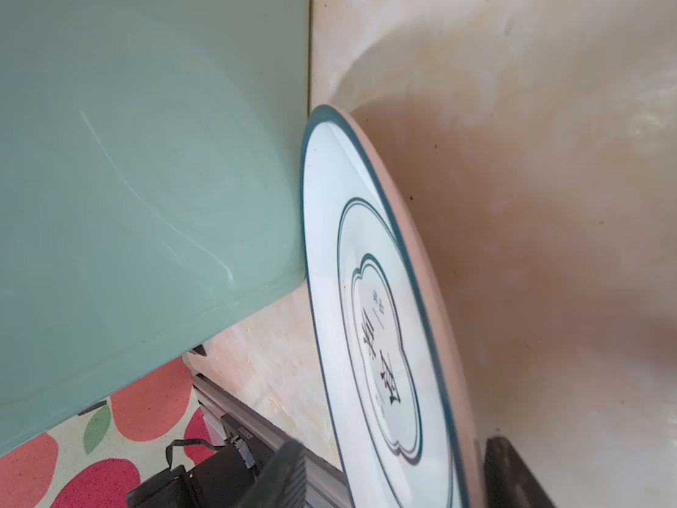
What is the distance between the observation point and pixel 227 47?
0.495 feet

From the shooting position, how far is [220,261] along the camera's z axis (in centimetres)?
20.0

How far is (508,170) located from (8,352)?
0.571 feet

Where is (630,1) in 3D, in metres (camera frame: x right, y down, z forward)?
(0.061, -0.049, 0.075)

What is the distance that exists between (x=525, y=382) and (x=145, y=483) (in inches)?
18.55

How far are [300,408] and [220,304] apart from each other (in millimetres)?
155

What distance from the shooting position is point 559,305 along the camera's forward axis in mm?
112

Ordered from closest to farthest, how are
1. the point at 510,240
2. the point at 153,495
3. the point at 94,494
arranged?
the point at 510,240 → the point at 153,495 → the point at 94,494

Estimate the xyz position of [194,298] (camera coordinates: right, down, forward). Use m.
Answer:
(-0.064, 0.019, 0.201)

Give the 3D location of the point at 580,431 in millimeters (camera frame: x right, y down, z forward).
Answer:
(75, 51, 120)

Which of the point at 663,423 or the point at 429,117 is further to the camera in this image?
the point at 429,117

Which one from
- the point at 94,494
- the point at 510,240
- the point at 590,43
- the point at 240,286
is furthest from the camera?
the point at 94,494

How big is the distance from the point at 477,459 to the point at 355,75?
0.131 meters

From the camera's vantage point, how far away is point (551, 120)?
0.097 metres

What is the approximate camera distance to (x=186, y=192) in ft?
0.556

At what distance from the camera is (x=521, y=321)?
12.5 centimetres

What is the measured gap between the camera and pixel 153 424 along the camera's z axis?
2.558 feet

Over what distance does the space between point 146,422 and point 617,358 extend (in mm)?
815

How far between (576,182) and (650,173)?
1.7 centimetres

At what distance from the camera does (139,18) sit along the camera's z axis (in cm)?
13.0

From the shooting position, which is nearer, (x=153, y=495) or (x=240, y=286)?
(x=240, y=286)

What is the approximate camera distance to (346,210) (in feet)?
0.489
